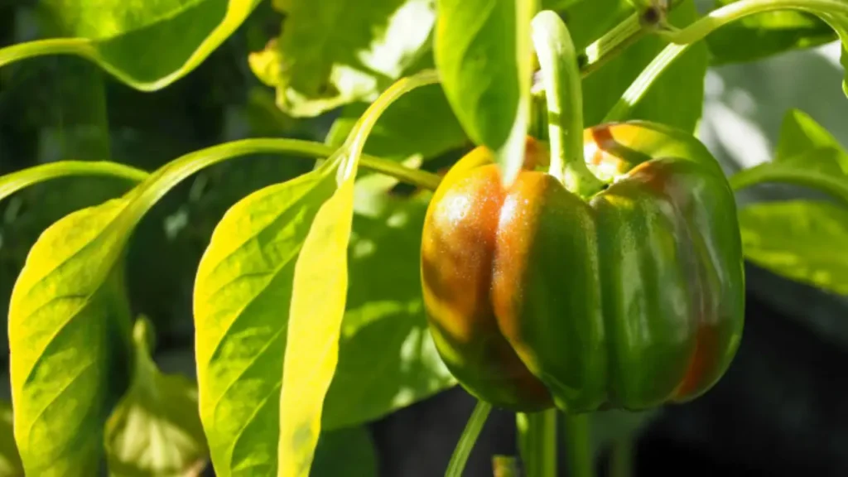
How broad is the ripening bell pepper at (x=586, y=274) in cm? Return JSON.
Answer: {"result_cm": 7.8}
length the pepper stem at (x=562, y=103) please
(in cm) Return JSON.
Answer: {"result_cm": 4.4}
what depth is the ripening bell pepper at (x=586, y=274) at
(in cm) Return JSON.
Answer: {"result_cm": 30.0}
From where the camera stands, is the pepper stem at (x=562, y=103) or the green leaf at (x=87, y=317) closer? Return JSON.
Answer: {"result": "pepper stem"}
